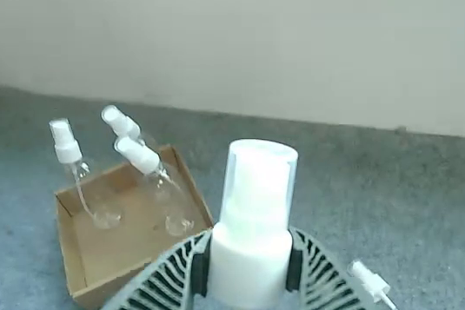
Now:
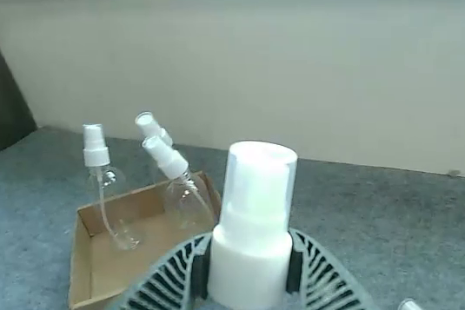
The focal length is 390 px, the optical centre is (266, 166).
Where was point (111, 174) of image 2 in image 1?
[85, 165]
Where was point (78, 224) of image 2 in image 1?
[59, 209]
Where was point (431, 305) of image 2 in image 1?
[374, 260]
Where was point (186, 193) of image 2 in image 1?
[161, 182]
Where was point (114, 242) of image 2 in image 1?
[95, 222]
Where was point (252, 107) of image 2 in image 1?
[210, 72]
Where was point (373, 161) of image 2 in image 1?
[328, 120]
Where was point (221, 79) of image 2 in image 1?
[175, 46]
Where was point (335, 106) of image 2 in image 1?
[291, 73]
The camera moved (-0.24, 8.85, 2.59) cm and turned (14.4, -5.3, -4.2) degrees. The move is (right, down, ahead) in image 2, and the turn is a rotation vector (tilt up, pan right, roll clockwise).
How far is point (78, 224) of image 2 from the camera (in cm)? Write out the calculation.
Same point in image 1: (59, 209)
Lens distortion: small
With the camera's turn undone = (59, 209) rotated by (-14.4, 5.3, 4.2) degrees = (87, 294)
Shift in y = 294 − 224 = 70 px
Pixels from centre = 294 − 166 = 128 px
Depth = (focal length × move down − pixels from centre × move ahead) ÷ shift = (390 × 8.85 − 128 × 2.59) ÷ 70 = (3451.5 − 331.52) ÷ 70 = 3119.98 ÷ 70 = 44.6 cm
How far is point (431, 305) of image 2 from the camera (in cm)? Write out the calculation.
Same point in image 1: (374, 260)
Lens distortion: small
With the camera's turn undone = (374, 260) rotated by (-14.4, 5.3, 4.2) degrees = (416, 389)
Shift in y = 389 − 305 = 84 px
Pixels from centre = 389 − 166 = 223 px
Depth = (focal length × move down − pixels from centre × move ahead) ÷ shift = (390 × 8.85 − 223 × 2.59) ÷ 84 = (3451.5 − 577.57) ÷ 84 = 2873.93 ÷ 84 = 34.2 cm
